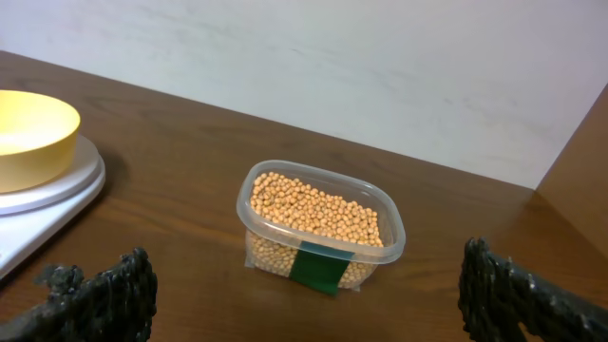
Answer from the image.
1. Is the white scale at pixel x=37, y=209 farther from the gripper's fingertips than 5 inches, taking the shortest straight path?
Yes
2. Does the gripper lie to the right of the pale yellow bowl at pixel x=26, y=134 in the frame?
Yes
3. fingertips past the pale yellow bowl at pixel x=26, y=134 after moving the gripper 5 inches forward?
No
